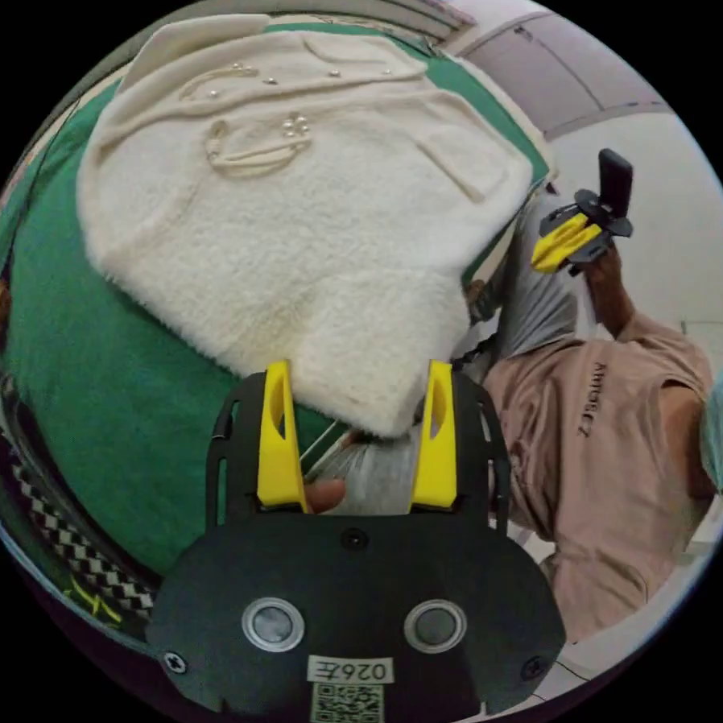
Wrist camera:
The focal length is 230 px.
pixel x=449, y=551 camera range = 4.1 cm
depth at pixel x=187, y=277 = 12.4 cm
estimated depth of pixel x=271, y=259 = 14.1 cm
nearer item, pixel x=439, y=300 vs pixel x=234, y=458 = pixel x=234, y=458
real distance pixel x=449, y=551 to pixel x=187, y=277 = 19.6 cm
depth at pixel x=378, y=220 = 17.5 cm
